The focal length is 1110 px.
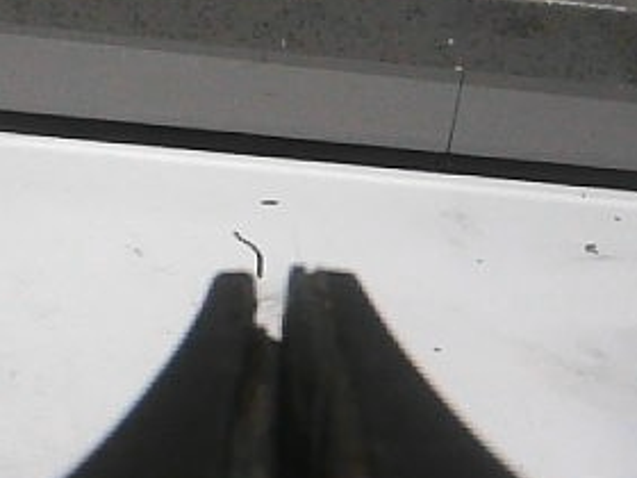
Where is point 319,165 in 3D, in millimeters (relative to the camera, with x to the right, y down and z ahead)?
(1, -36, 549)

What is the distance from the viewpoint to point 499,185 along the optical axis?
55.5cm

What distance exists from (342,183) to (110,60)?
12.6 cm

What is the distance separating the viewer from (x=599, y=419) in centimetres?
41.4

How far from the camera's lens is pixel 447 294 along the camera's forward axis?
0.47m

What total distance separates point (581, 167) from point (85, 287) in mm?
266

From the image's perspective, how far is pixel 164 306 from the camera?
0.44 metres

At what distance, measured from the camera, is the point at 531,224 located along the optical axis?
526 mm

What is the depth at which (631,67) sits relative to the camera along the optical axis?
52.9 centimetres

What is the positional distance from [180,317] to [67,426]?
72mm

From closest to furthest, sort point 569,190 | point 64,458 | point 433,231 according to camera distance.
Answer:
point 64,458, point 433,231, point 569,190

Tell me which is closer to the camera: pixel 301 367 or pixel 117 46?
pixel 301 367

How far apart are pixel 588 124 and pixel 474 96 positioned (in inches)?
2.36

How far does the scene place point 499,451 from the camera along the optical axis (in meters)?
0.39

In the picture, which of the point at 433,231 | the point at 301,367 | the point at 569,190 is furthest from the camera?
the point at 569,190

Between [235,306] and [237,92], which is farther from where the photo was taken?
[237,92]

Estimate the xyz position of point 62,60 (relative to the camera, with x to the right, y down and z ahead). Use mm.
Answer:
(-123, -85, 526)

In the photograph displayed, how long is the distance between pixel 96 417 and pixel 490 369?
14.7cm

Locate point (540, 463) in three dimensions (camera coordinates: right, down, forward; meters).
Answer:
(0.074, 0.074, 0.391)

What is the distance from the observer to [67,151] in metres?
0.53

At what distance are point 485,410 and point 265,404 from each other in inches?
12.36

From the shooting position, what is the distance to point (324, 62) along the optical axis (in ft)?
1.73

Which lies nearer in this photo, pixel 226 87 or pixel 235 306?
pixel 235 306
